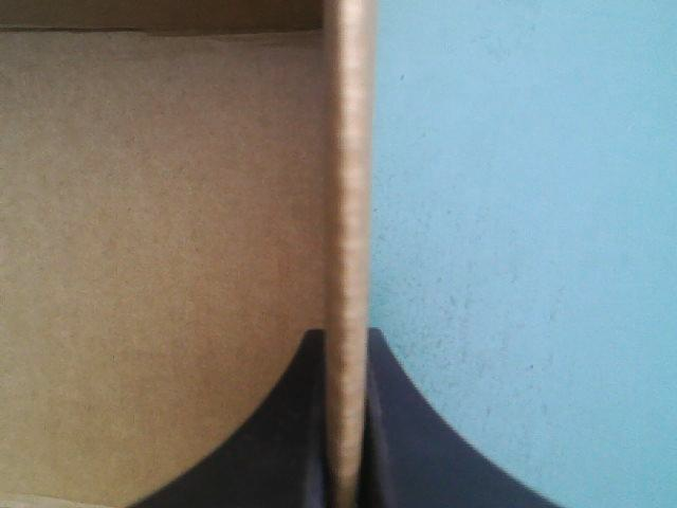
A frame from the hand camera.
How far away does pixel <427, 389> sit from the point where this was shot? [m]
0.371 metres
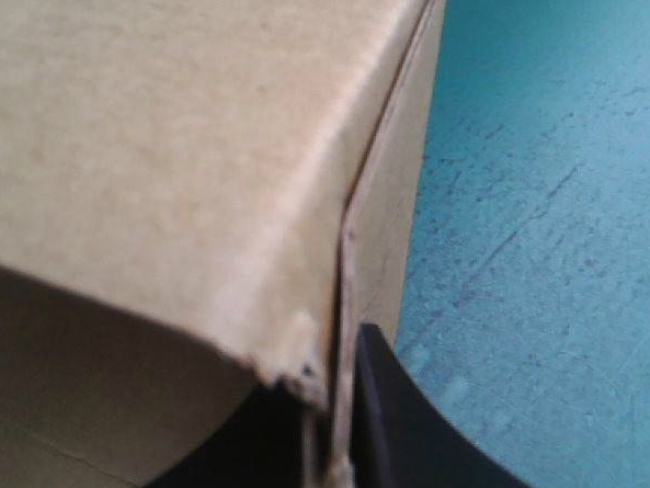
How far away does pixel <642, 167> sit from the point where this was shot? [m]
0.295 metres
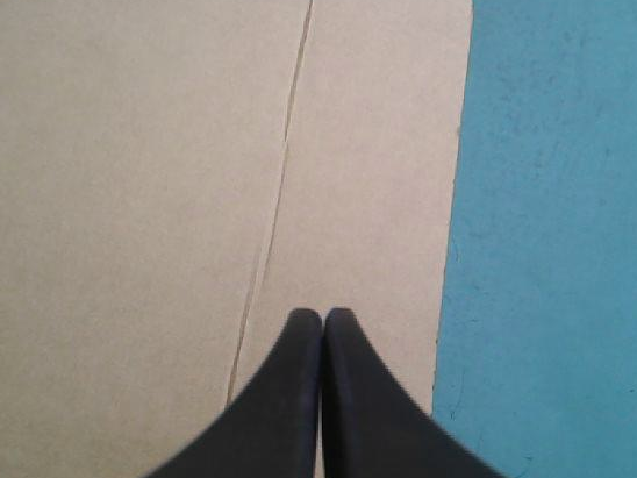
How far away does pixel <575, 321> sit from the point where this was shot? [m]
0.316 metres
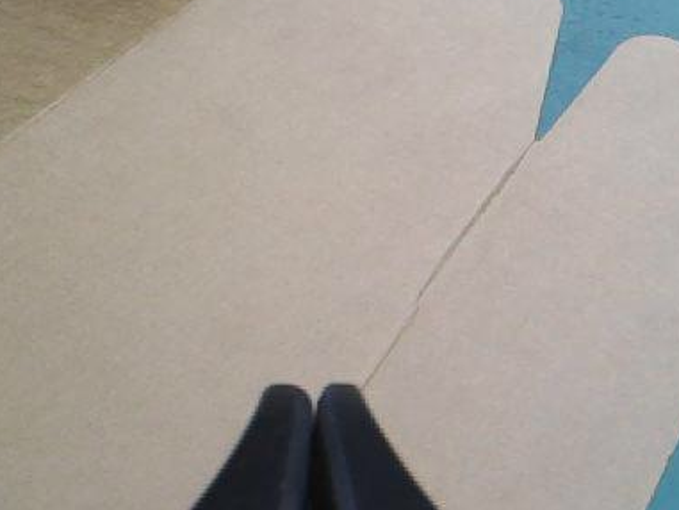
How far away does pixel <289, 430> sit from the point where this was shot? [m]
0.104 metres
